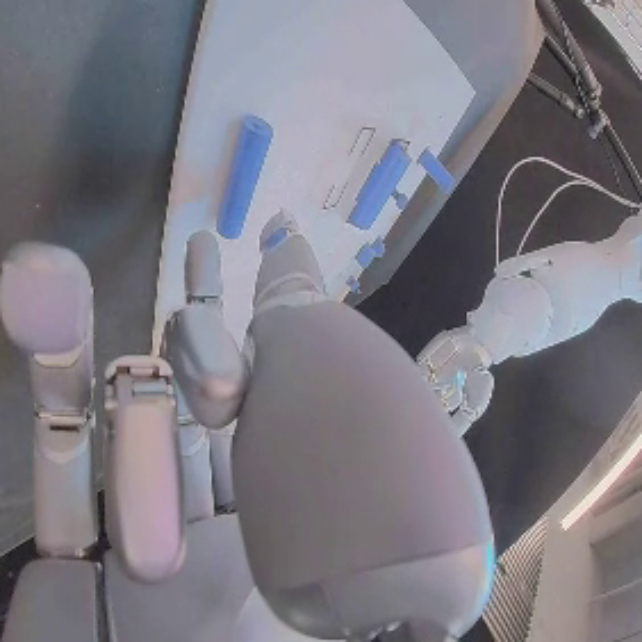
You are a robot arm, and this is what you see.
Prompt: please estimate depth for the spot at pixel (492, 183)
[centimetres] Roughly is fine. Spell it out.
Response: seventy-one centimetres

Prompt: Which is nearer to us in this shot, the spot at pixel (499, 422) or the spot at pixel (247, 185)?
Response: the spot at pixel (247, 185)

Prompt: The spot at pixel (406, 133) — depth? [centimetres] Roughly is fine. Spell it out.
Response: twenty-five centimetres

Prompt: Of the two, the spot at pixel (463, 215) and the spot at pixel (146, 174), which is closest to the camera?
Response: the spot at pixel (146, 174)

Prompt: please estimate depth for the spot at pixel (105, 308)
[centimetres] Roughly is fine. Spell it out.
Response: thirteen centimetres

